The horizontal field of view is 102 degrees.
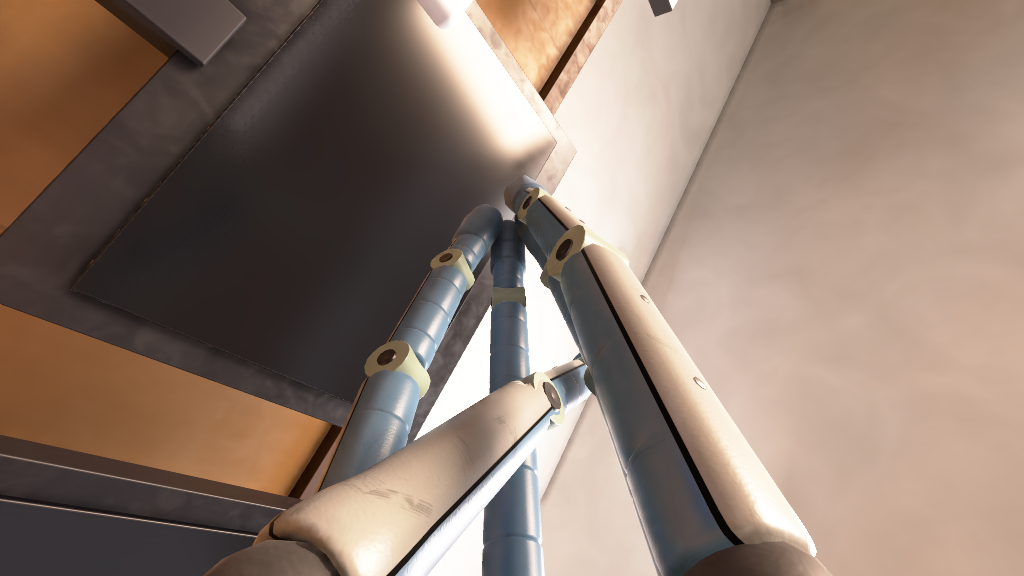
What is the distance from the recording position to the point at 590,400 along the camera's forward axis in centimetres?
234.2

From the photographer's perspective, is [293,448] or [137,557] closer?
[137,557]

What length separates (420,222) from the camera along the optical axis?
52.7cm

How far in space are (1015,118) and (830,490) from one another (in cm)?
182.4

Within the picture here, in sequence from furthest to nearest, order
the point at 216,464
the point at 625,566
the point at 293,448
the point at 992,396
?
the point at 625,566, the point at 992,396, the point at 293,448, the point at 216,464

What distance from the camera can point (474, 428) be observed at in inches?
2.78

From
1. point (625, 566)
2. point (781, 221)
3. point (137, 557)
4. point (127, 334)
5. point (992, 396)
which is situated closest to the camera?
point (127, 334)

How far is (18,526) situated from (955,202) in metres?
2.787

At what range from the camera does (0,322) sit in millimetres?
431

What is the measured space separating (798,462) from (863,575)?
0.375m

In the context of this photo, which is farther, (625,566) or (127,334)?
(625,566)

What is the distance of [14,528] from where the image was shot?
0.345 m

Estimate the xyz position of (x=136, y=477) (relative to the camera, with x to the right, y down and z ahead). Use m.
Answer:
(-0.360, 0.182, 0.403)

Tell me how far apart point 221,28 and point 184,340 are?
0.281m

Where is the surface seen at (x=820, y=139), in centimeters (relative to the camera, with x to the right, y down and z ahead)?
(172.0, -82.8, 234.3)

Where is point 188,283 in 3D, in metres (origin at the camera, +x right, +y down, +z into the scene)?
(-0.293, -0.004, 0.381)

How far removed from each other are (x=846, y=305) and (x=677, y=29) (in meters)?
1.733

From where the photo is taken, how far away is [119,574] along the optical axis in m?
0.395

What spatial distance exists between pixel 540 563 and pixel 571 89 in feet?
6.774

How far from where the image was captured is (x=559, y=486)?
7.177 feet

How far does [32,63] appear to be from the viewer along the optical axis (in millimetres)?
420

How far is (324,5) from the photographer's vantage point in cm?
42.1

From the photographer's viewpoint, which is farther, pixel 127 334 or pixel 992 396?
pixel 992 396
